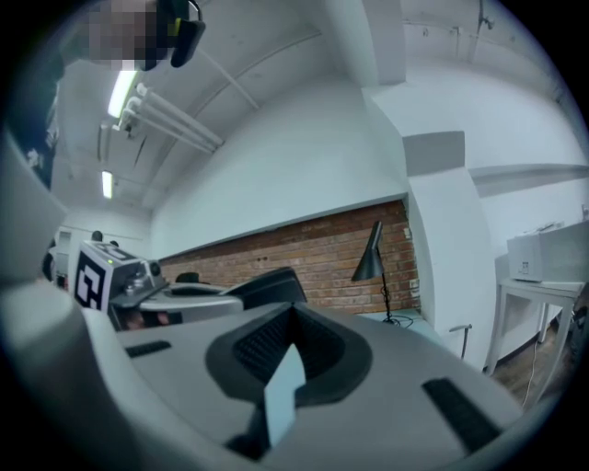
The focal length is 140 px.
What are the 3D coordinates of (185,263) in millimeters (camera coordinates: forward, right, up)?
(1698, -1646, -404)

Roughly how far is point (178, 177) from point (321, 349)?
3289 mm

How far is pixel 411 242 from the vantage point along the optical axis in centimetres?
67.1

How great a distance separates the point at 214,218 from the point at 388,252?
1.462 m

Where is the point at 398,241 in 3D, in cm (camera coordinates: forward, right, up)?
(70.8, 59.7, -3.1)

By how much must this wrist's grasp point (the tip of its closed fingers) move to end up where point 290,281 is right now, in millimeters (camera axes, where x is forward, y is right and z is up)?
(48, 0, 1)

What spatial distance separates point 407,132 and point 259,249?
1.221m

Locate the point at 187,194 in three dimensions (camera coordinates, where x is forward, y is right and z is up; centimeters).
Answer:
(165.6, -159.4, 60.9)

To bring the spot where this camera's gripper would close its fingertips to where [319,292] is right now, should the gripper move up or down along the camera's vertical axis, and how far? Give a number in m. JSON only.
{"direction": "down", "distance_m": 0.315}

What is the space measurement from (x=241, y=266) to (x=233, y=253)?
0.553 feet

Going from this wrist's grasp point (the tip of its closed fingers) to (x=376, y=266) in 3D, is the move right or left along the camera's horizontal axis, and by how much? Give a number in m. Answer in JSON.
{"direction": "right", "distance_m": 0.332}

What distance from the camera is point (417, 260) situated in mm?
630

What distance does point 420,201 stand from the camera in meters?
0.528

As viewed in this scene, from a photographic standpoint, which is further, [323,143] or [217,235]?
[217,235]

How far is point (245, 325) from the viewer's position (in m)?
0.068

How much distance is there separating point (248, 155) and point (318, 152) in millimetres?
704

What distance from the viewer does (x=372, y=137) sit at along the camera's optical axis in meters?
0.711

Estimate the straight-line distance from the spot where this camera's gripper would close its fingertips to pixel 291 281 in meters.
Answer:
0.048

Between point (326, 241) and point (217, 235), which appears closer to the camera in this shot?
point (326, 241)

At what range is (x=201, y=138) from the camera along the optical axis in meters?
1.314

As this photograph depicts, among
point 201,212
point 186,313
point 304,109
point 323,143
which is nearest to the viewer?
point 186,313

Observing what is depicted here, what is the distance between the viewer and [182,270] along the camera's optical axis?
1.726 metres

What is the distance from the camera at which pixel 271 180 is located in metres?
0.983

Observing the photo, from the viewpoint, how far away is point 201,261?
1494 mm

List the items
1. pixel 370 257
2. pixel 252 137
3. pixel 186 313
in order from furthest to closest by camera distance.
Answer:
1. pixel 252 137
2. pixel 370 257
3. pixel 186 313

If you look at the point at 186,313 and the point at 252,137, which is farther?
the point at 252,137

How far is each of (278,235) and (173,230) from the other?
6.251ft
